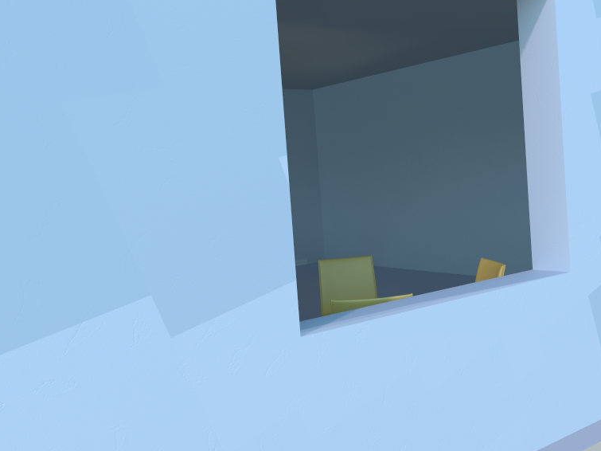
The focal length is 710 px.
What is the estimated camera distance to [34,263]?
177 cm

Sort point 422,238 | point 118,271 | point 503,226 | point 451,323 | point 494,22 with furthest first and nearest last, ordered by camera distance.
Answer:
1. point 422,238
2. point 503,226
3. point 494,22
4. point 451,323
5. point 118,271

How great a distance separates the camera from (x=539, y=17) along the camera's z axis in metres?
3.08

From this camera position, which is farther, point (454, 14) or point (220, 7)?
point (454, 14)

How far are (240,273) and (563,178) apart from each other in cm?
168

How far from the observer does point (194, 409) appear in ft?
6.63

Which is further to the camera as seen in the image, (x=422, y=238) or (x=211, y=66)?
(x=422, y=238)

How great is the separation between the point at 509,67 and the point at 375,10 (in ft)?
7.91

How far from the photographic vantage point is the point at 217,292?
6.76 ft

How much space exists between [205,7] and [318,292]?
5.73 metres

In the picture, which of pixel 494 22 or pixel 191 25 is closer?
pixel 191 25

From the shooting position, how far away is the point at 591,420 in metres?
3.18

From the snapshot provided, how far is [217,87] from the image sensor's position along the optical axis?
2.05m

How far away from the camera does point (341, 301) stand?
2927mm

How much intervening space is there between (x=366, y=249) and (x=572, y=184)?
6421 millimetres

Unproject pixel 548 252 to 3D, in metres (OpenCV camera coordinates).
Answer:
(1.13, 0.13, 3.17)

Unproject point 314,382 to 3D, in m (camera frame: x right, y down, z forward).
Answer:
(0.05, 0.50, 2.27)

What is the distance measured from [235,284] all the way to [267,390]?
348 millimetres

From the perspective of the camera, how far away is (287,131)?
994cm

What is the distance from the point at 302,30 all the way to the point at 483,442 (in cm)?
428

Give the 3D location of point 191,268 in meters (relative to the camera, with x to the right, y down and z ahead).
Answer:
(-0.31, 0.12, 2.01)

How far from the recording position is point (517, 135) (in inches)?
284

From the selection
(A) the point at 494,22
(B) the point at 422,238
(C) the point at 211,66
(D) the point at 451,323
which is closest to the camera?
(C) the point at 211,66
